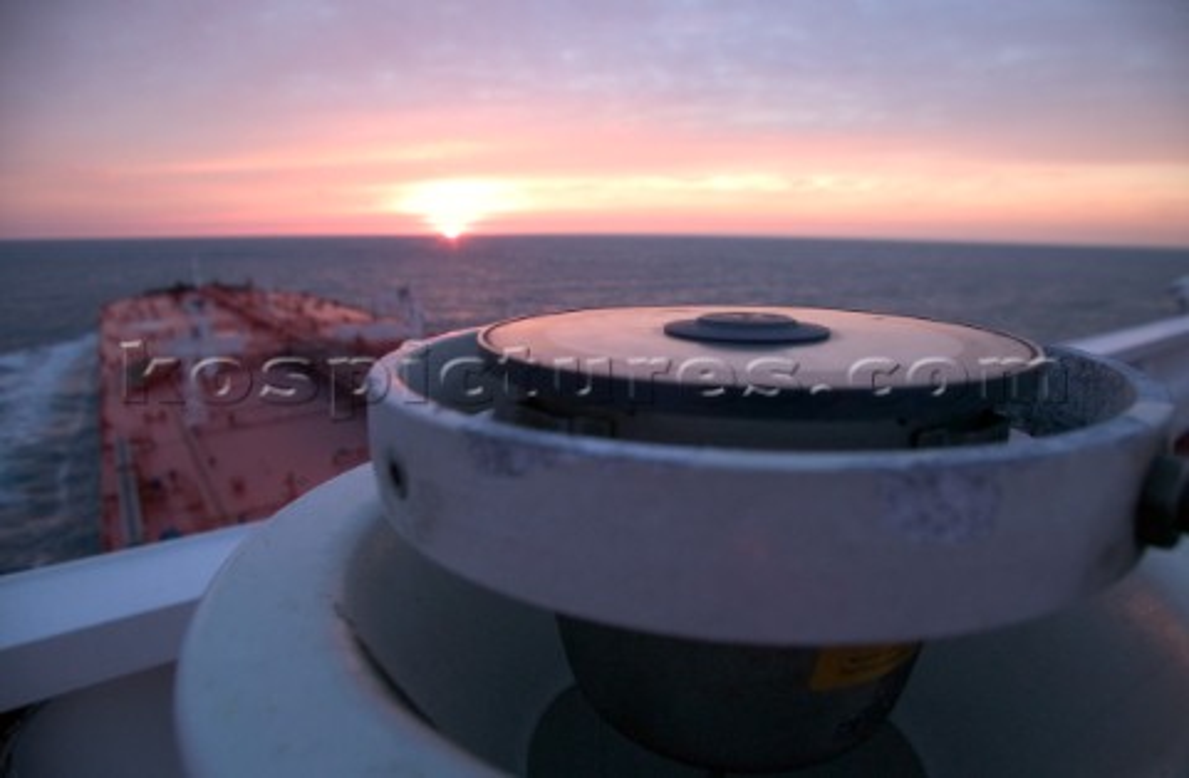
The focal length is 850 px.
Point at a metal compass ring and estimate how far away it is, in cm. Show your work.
Pixel: (771, 516)
Endpoints: (385, 501), (1128, 524)
Size in the image = √((1128 − 385)² + (524 − 501)²) = 743 px
Real size ≈ 23.2 cm
Depth = focal length × real size / size in the image = 850 × 23.2 / 743 = 26.5 cm
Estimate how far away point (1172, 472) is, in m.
0.296
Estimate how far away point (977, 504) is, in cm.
25.8
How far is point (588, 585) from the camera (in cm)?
27.5
